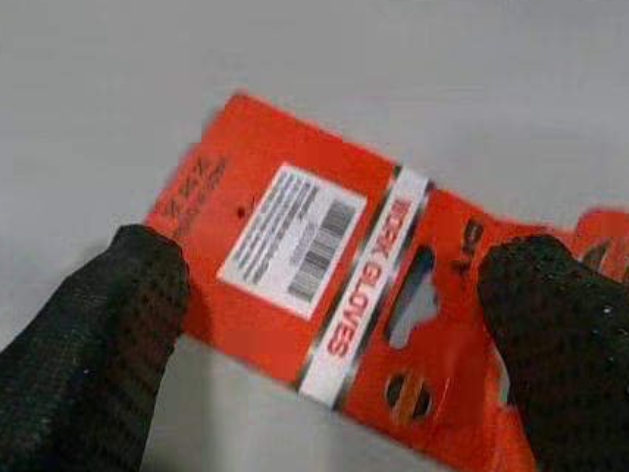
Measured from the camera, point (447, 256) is 5 inches away.
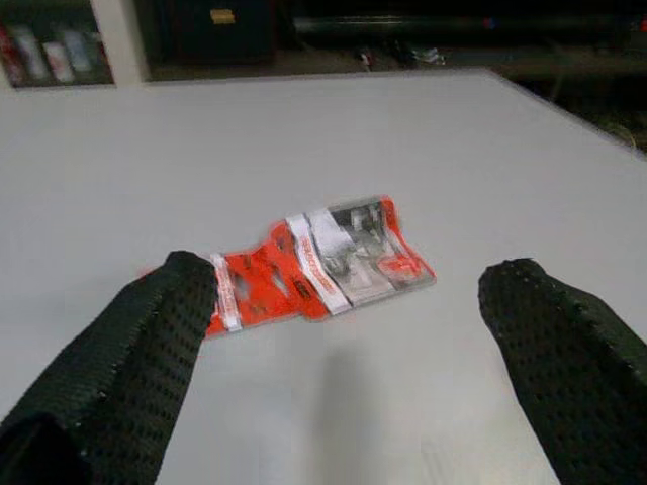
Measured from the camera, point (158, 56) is 41 inches away.
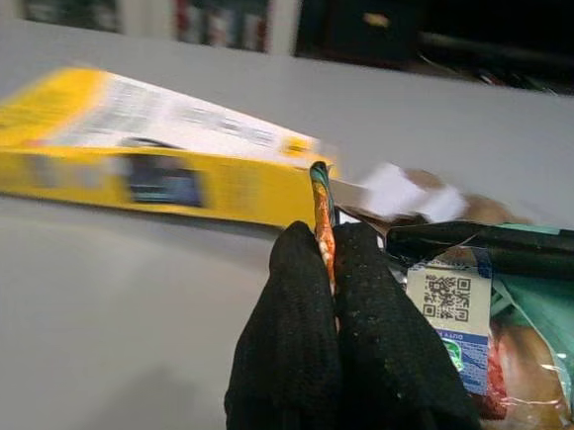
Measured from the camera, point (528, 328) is 4 inches away.
